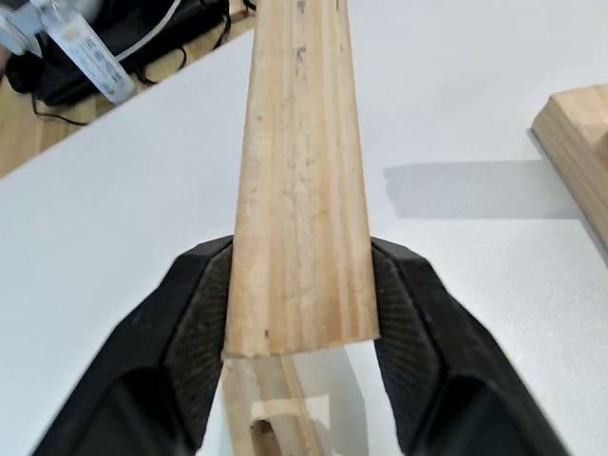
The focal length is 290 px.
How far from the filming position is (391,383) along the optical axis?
7.2cm

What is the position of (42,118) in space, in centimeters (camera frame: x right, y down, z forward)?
(-36.8, -16.6, 40.4)

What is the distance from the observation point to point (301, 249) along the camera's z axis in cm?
8.1

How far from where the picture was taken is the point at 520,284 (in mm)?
147

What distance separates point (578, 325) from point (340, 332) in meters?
0.136

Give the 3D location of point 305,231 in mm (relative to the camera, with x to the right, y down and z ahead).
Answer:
(1, -1, 83)

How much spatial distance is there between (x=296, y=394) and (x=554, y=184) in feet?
0.612

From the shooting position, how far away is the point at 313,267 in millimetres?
79

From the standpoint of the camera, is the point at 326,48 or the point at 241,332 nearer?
the point at 241,332

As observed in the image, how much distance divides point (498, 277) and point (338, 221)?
0.383ft

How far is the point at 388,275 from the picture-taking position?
7.5 cm

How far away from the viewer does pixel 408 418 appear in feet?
0.206

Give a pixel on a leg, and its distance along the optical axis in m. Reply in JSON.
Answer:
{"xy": [301, 161], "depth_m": 0.091}

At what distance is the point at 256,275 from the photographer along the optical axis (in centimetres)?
7.9

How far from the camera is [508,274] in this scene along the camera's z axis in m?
0.151

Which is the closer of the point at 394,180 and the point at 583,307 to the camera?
the point at 583,307

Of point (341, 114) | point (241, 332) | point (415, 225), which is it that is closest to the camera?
point (241, 332)

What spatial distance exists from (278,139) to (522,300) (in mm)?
143
